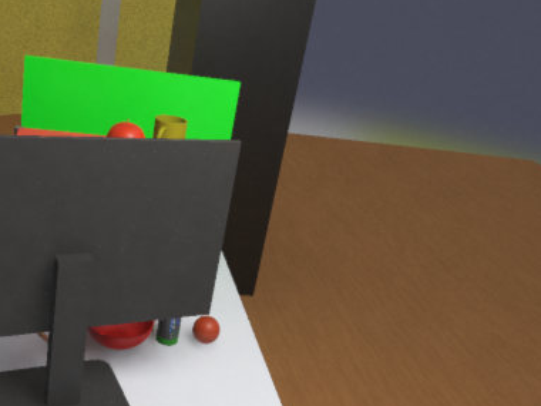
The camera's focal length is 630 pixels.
Input: Q: distance between the ball at [205, 329] and the monitor at [49, 254]?
A. 92.6 cm
B. 43.3 cm
Output: B. 43.3 cm
Input: 300 cm: is the ball at [205, 329] farther than that from the camera?
A. Yes
B. No
Output: B. No
Input: What's the depth of the spot at [51, 396] in this frame?
A. 59.2 cm
B. 161.3 cm
C. 97.7 cm
D. 266.2 cm
Output: C. 97.7 cm
Input: The monitor at [49, 254] is how far from the camera?
A. 22.4 cm
B. 45.1 cm
C. 182.2 cm
D. 90.7 cm
Output: D. 90.7 cm
Input: I want to know how far the spot at [29, 86] is from the camera.
A. 40.1 cm
B. 158.0 cm
C. 79.6 cm
D. 313.8 cm
Output: B. 158.0 cm
Input: Quick one: the spot at [16, 268] or the spot at [141, 326], which is farther out from the camera?
A. the spot at [141, 326]
B. the spot at [16, 268]
Output: A. the spot at [141, 326]
Input: delta depth the spot at [87, 351] vs the spot at [98, 214]?
A. 11.5 cm
B. 24.0 cm
Output: B. 24.0 cm
Input: If I'm looking through this camera, how far away is the spot at [14, 385]?
A. 101.5 cm
B. 49.2 cm
C. 209.6 cm
Output: A. 101.5 cm
